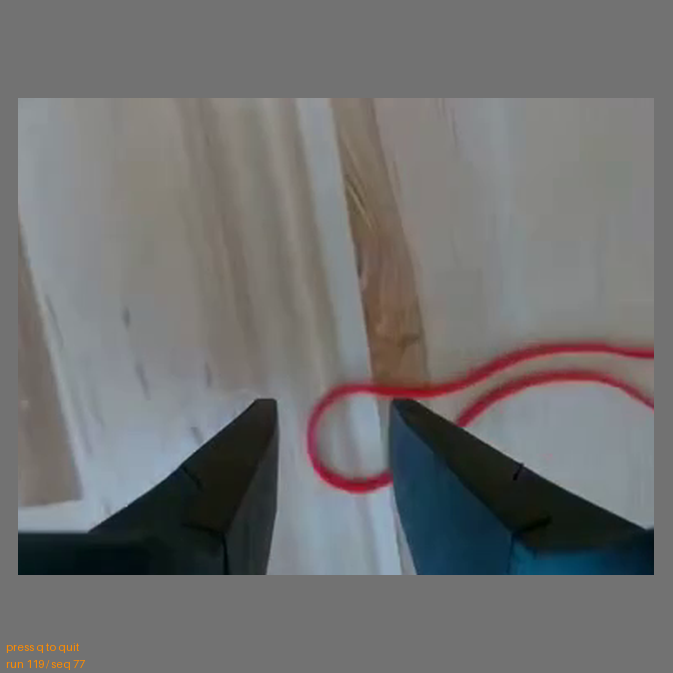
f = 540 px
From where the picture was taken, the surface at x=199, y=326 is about 14.5cm away.
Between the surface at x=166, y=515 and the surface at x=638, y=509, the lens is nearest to the surface at x=166, y=515.
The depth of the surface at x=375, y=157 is 14.1cm.
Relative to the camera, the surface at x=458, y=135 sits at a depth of 14.2cm.
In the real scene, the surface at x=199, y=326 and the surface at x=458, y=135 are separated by 8.5cm, point to point.
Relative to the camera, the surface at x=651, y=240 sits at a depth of 15.0cm.
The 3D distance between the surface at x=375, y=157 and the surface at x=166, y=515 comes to 11.0cm.
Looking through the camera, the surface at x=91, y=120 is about 13.4cm away.
